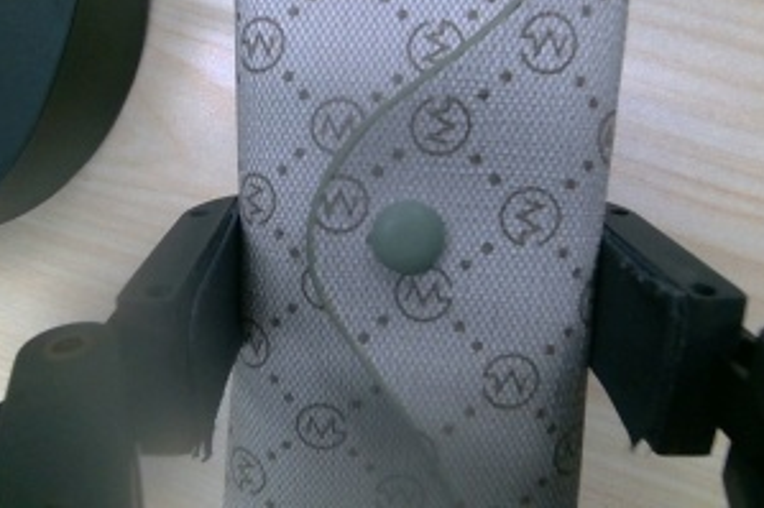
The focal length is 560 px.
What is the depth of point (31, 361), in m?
0.06
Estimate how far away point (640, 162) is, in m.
0.14
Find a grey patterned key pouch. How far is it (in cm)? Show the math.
Location: (430, 77)
Endpoints: (241, 212), (602, 219)
Size in the image = √((602 − 241)² + (219 − 212)²) = 361 px
True size ≈ 5.3 cm
Distance from the camera = focal length × true size / size in the image = 560 × 5.3 / 361 = 8.2 cm
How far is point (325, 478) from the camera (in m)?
0.09
